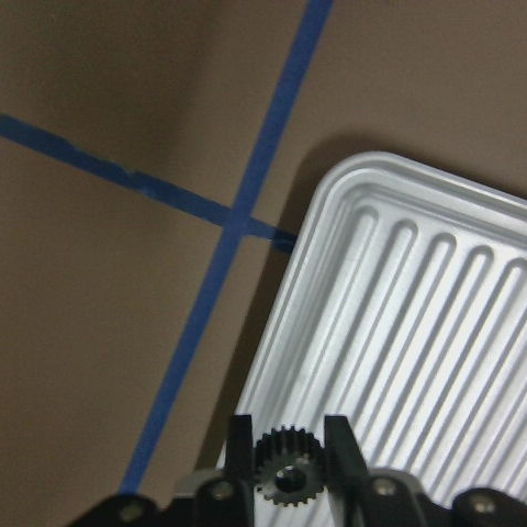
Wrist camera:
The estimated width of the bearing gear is 1.7 centimeters.
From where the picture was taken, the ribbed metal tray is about 25.8 centimeters away.
